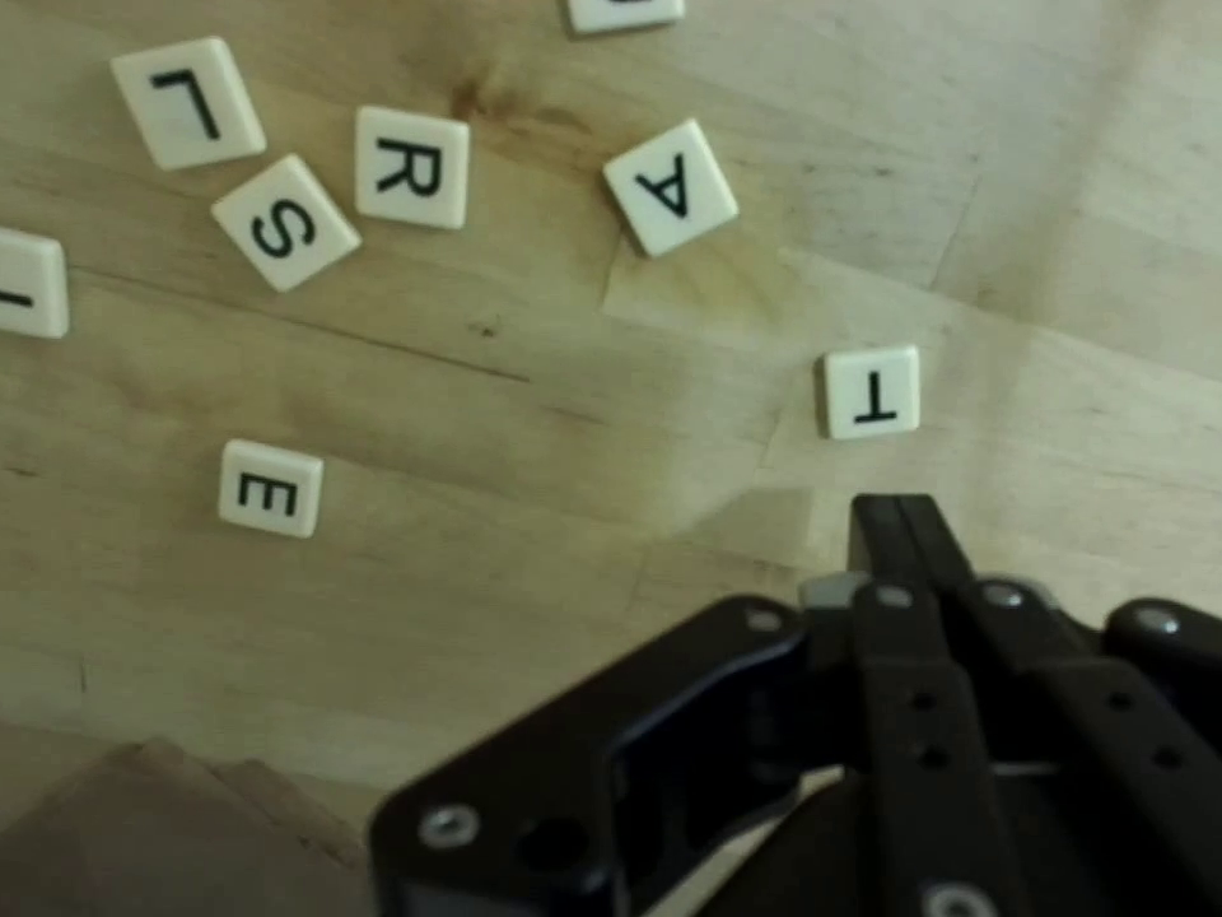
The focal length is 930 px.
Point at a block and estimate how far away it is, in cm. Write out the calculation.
Position in the image: (183, 91)
Edge pixels: (137, 126), (244, 82)
Size in the image = sqrt((244 - 137)**2 + (126 - 82)**2) = 116 px
Real size ~ 2.0 cm
Distance = focal length * real size / size in the image = 930 * 2.0 / 116 = 16.0 cm
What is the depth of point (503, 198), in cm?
17.1
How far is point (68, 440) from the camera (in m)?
0.189
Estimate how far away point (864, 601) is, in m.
0.126
